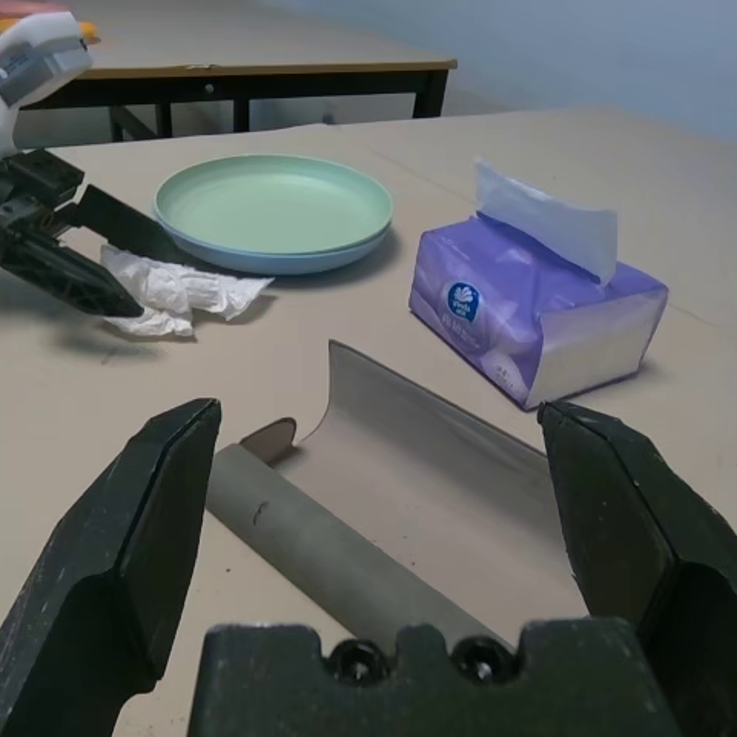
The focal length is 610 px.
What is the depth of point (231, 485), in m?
0.244
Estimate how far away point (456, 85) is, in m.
1.796
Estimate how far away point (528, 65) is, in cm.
157.8
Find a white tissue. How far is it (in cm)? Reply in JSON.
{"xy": [171, 290], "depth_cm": 36.0}
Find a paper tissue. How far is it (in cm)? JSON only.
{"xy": [522, 284], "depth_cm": 33.7}
